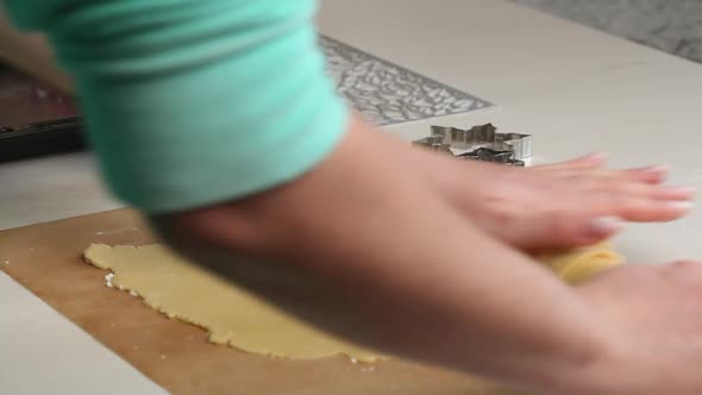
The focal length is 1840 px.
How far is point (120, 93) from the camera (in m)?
0.745
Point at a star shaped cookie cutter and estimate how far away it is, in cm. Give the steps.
Location: (480, 144)
Endpoints: (415, 140), (531, 150)
Apparent span = sqrt((531 - 415)^2 + (150 - 140)^2) = 116 px
Actual span ≈ 8.7 cm
Distance from the camera = focal length * actual span / apparent span = 1840 * 8.7 / 116 = 138.0 cm
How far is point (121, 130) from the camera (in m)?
0.750
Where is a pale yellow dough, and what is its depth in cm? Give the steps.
Location: (261, 315)
Endpoints: (118, 287), (618, 263)
Apparent span = sqrt((618 - 118)^2 + (287 - 263)^2) = 501 px
Actual span ≈ 31.8 cm
Distance from the camera = focal length * actual span / apparent span = 1840 * 31.8 / 501 = 116.8 cm
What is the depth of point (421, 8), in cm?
185.5
